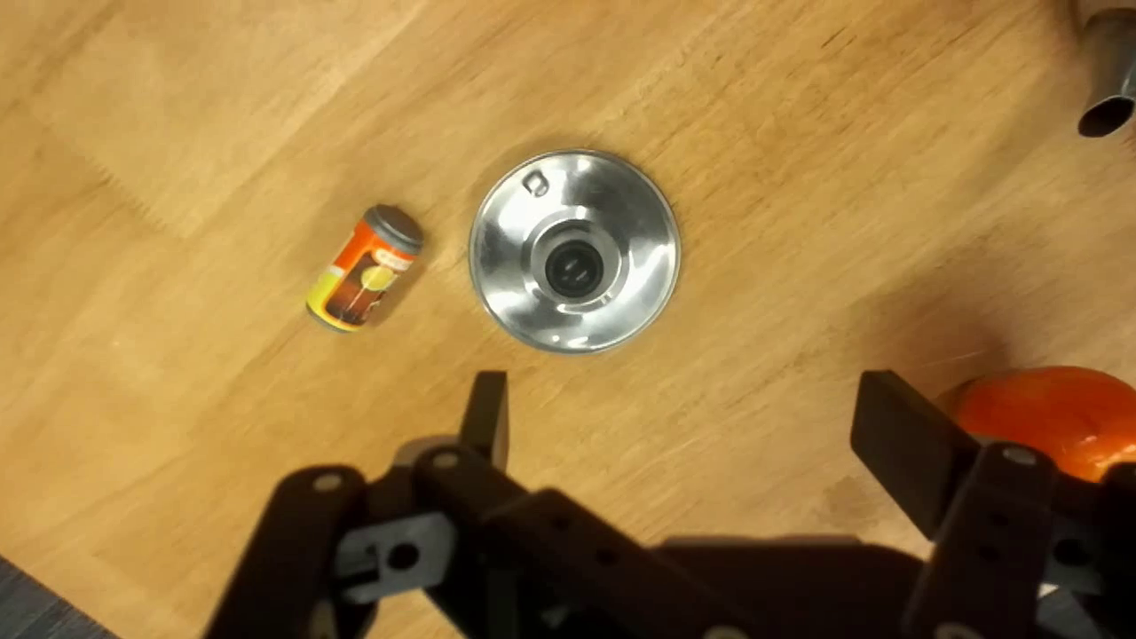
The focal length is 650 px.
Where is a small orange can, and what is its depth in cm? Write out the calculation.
Pixel: (364, 268)
Edge pixels: (327, 324), (406, 214)
Size in the image = sqrt((406 - 327)^2 + (324 - 214)^2) = 135 px
Physical size ≈ 5.9 cm
Depth = focal length * physical size / size in the image = 650 * 5.9 / 135 = 28.4 cm
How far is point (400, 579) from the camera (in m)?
0.112
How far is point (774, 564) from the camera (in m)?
0.091
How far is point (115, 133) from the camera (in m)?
0.280
